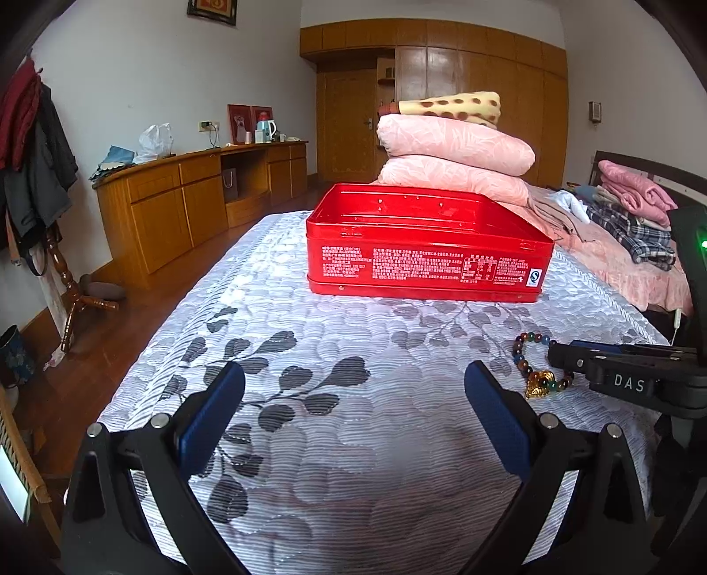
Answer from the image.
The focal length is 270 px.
Depth comparison between the spot at pixel x=149, y=273 and the spot at pixel x=467, y=241: which is farther? Answer: the spot at pixel x=149, y=273
ok so the spot at pixel x=523, y=108 and the spot at pixel x=392, y=110, which one is further away from the camera in this shot Answer: the spot at pixel x=523, y=108
Distance of the spot at pixel x=344, y=456 from the lens? (in millimeters) A rough figure will do. Spell it out. Answer: one hundred nineteen millimetres
Report the depth value at the spot at pixel x=368, y=247. (in millimeters) A rough figure will do. Spell it out. Answer: two hundred twenty-six millimetres
Less than 150 millimetres from the camera: is that where the spot at pixel x=366, y=504 is? Yes or no? Answer: yes
Can you measure the spot at pixel x=149, y=273 to the spot at pixel x=366, y=504? (in millimeters) A rough figure will do. Spell it out. Answer: one thousand six hundred millimetres
For the log: distance between the spot at pixel x=467, y=241 and the spot at pixel x=523, y=108? (in millimeters) A rough figure will do. Spell it out. Answer: three thousand six hundred forty-five millimetres
